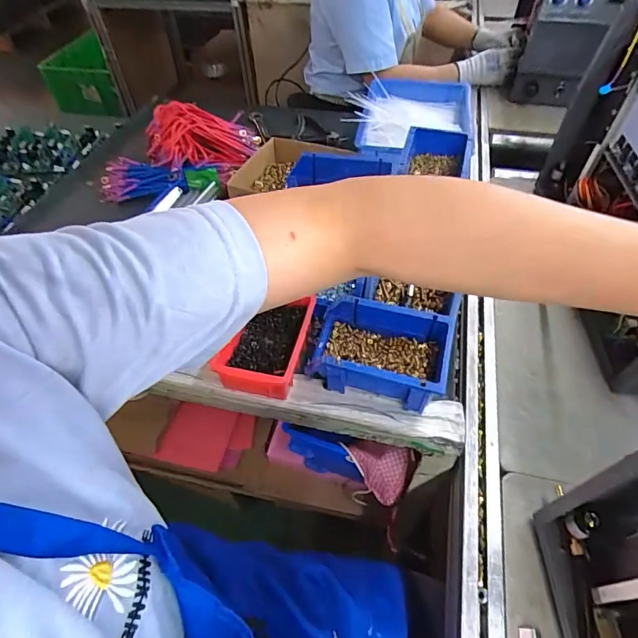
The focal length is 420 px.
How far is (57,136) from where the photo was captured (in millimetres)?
1052

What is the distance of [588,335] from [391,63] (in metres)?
0.806

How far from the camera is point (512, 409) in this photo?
543 mm

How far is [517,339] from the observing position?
60.5 centimetres

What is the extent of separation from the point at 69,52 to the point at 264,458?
2181 mm

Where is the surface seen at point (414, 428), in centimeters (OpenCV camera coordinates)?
(11.2, 12.8, 49.5)

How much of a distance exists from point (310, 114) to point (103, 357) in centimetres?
91.3

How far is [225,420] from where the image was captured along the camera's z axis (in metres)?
0.898

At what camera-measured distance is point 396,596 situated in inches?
20.28

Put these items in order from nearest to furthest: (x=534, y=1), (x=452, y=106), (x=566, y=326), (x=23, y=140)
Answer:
(x=566, y=326) < (x=452, y=106) < (x=23, y=140) < (x=534, y=1)

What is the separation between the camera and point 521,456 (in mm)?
504

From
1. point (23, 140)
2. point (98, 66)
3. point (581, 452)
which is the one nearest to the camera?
point (581, 452)

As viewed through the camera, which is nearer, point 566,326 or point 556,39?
point 566,326

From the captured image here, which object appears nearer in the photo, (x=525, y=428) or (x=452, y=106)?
(x=525, y=428)

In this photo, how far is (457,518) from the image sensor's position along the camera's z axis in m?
0.465

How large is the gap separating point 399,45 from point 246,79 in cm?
102.8

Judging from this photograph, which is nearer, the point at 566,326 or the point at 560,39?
the point at 566,326

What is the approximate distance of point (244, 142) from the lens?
33.80 inches

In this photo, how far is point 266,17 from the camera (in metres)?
1.544

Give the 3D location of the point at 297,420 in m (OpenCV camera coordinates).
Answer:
(-0.027, 0.127, 0.531)

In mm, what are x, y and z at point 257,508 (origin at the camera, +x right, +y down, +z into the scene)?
(-162, 498, 1116)

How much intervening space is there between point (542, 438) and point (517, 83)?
89.6 centimetres

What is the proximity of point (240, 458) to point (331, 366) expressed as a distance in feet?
1.547
